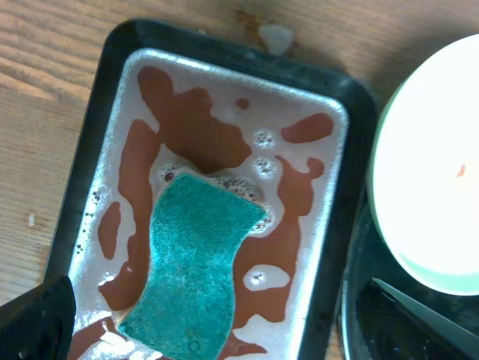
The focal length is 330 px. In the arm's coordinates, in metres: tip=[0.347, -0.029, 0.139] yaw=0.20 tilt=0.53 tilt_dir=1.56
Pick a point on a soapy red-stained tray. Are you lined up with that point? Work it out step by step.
Soapy red-stained tray: pixel (207, 106)
Spot straight below the gripper: (193, 242)
Gap right in the picture ≈ 0.010 m
Gap up in the picture ≈ 0.098 m
Picture right, in the arm's axes = (cos(yaw), sin(yaw)) = (cos(0.20), sin(0.20)) = (0.980, 0.199)
Picture up, in the arm's axes = (-sin(yaw), cos(yaw)) = (-0.199, 0.980)
Move = gap right × picture right + gap up × picture up = 0.010 × (0.980, 0.199) + 0.098 × (-0.199, 0.980) = (-0.010, 0.098) m
Target = tip + move = (0.347, -0.029) + (-0.010, 0.098) = (0.337, 0.069) m
Length of the move = √((-0.010)² + 0.098²) = 0.099 m
Lined up (within 0.02 m)? 0.099 ≥ 0.02, so no
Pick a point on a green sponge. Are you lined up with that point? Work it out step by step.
Green sponge: pixel (205, 219)
Spot straight below the gripper: (193, 242)
Gap right in the picture ≈ 0.008 m
Gap up in the picture ≈ 0.015 m
Picture right, in the arm's axes = (cos(yaw), sin(yaw)) = (cos(0.20), sin(0.20)) = (0.980, 0.199)
Picture up, in the arm's axes = (-sin(yaw), cos(yaw)) = (-0.199, 0.980)
Move = gap right × picture right + gap up × picture up = 0.008 × (0.980, 0.199) + 0.015 × (-0.199, 0.980) = (0.005, 0.016) m
Target = tip + move = (0.347, -0.029) + (0.005, 0.016) = (0.352, -0.013) m
Length of the move = √(0.005² + 0.016²) = 0.017 m
Lined up (within 0.02 m)? 0.017 < 0.02, so yes
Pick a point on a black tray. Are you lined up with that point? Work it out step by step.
Black tray: pixel (140, 34)
Spot straight below the gripper: (193, 242)
Gap right in the picture ≈ -0.040 m
Gap up in the picture ≈ 0.145 m
Picture right, in the arm's axes = (cos(yaw), sin(yaw)) = (cos(0.20), sin(0.20)) = (0.980, 0.199)
Picture up, in the arm's axes = (-sin(yaw), cos(yaw)) = (-0.199, 0.980)
Move = gap right × picture right + gap up × picture up = -0.040 × (0.980, 0.199) + 0.145 × (-0.199, 0.980) = (-0.068, 0.134) m
Target = tip + move = (0.347, -0.029) + (-0.068, 0.134) = (0.279, 0.105) m
Length of the move = √((-0.068)² + 0.134²) = 0.150 m
Lined up (within 0.02 m)? 0.150 ≥ 0.02, so no
